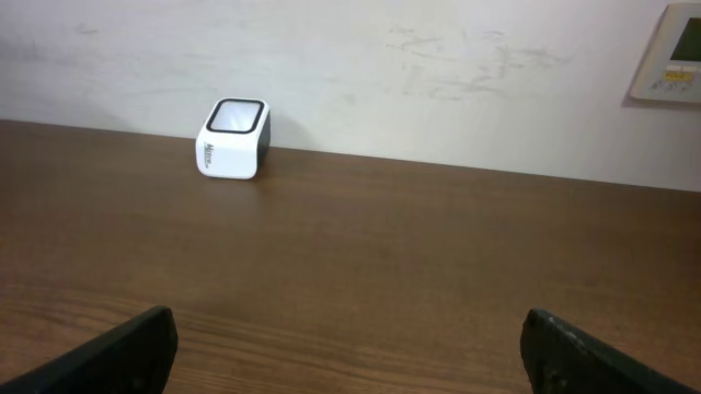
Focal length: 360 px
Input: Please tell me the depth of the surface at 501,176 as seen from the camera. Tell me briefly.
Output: It's roughly 59.4 centimetres from the lens.
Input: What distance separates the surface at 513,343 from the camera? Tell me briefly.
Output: 30.2 centimetres from the camera.
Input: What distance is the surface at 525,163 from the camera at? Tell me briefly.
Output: Roughly 60.6 centimetres.
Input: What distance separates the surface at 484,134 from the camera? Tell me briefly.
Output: Roughly 59.1 centimetres.
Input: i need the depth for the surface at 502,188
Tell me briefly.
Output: It's 55.8 centimetres away.
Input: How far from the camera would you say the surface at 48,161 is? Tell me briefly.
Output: Somewhere near 55.1 centimetres.
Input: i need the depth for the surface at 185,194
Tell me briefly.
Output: About 48.9 centimetres from the camera.
